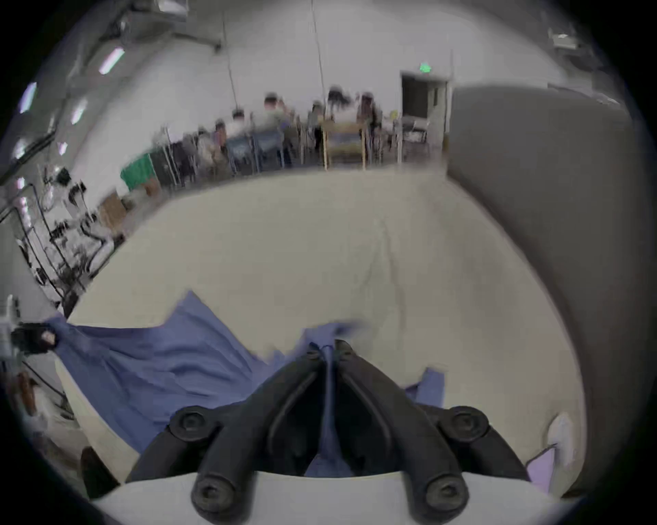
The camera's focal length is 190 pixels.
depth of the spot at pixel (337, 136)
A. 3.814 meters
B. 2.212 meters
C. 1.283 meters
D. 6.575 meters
B
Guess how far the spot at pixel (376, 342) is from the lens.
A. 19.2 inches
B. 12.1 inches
B
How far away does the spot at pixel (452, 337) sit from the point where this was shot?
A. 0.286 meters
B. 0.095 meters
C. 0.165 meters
A
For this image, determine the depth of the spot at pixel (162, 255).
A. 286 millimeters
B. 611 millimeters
B
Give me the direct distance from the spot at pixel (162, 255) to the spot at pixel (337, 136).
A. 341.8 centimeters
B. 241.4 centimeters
B
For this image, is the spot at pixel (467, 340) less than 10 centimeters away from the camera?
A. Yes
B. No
B
